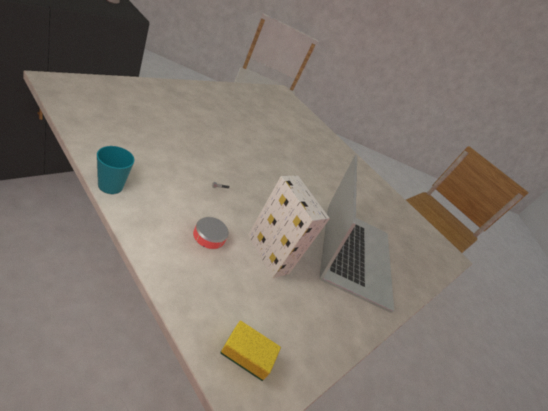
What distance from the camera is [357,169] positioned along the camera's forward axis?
1568mm

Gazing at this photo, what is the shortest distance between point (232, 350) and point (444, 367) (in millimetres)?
1791

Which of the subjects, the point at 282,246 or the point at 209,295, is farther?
the point at 282,246

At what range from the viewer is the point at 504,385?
213.7 cm

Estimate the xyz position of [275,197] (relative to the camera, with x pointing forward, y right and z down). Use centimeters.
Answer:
(90.3, 0.4, -1.9)

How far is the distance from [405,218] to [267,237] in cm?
72.6

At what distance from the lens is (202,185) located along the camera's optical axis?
1.08 metres

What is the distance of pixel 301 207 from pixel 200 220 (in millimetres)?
266

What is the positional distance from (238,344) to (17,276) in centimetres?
118.7

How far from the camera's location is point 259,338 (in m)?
0.76

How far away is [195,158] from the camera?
3.802 feet

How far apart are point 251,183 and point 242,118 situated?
1.308 ft

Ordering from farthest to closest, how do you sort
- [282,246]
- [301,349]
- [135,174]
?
1. [135,174]
2. [282,246]
3. [301,349]

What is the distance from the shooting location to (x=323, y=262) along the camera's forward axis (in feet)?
3.35

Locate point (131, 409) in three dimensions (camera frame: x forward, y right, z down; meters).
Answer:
(1.291, -0.499, 0.715)

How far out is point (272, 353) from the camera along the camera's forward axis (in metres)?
0.74

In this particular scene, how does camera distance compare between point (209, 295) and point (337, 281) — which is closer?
point (209, 295)

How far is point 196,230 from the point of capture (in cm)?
90.5

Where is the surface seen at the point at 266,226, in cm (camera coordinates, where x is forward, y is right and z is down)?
(94.3, -2.0, 5.3)

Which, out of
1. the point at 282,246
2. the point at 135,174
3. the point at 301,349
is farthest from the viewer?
the point at 135,174

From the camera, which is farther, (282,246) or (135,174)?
(135,174)

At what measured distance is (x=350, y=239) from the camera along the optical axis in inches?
46.07

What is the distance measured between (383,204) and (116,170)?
0.99 meters
